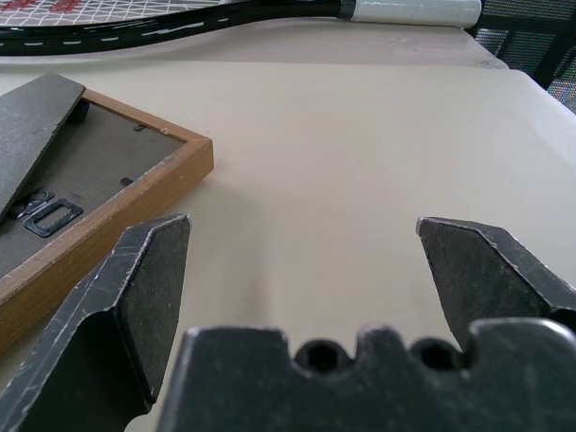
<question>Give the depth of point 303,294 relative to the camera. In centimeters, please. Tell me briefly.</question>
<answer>Looking through the camera, point 303,294 is about 15.3 cm away.</answer>
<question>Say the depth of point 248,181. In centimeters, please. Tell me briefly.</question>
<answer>The picture puts point 248,181 at a depth of 20.4 cm.</answer>
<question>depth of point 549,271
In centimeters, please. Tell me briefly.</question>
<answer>Along the camera's viewing axis, point 549,271 is 6.6 cm out.</answer>
